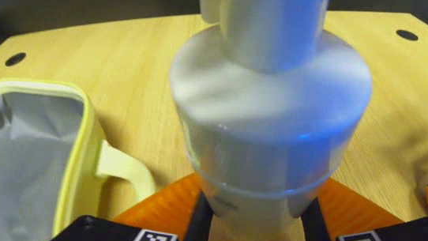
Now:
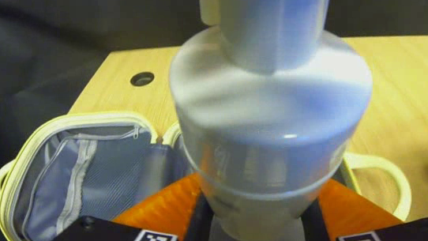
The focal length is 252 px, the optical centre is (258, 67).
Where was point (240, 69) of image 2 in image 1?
moved
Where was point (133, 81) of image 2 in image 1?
[7, 62]
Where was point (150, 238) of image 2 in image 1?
on the gripper
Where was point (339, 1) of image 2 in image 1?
out of view
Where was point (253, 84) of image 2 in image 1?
moved
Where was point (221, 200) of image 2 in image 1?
on the gripper
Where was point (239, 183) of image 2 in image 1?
on the gripper
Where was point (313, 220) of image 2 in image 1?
on the gripper
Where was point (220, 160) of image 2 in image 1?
on the gripper
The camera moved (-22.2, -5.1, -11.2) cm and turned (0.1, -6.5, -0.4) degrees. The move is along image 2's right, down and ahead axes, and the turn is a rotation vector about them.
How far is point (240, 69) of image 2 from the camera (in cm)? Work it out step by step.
In image 1: it moved, so can't triangulate
Depth ≈ 6.7 cm
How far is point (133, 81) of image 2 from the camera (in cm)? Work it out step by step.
In image 1: (7, 62)
Lens distortion: too large to triangulate
Depth ≈ 51.4 cm
